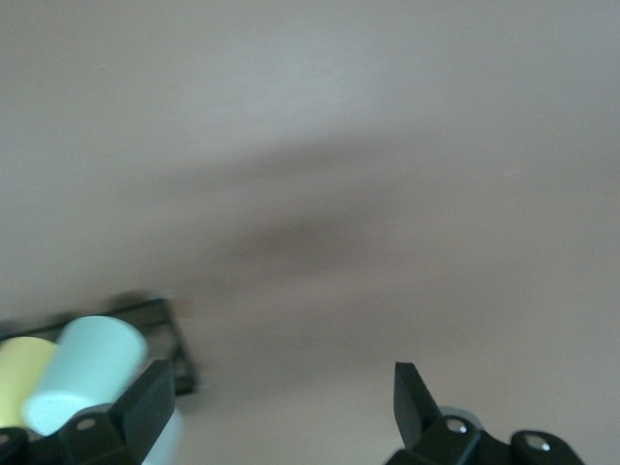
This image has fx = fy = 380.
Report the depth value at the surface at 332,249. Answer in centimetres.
43.4 cm
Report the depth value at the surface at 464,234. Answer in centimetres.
43.6 cm
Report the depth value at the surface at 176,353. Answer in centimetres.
43.6 cm
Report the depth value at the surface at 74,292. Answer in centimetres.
43.4 cm
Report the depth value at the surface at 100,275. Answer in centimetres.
43.0 cm
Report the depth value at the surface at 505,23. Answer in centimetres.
37.3 cm
